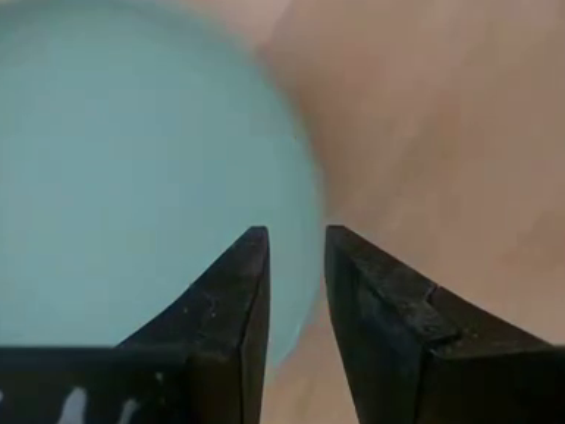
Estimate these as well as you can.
the pale teal plate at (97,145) horizontal offset from tool tip (inches; positive means left):
+3
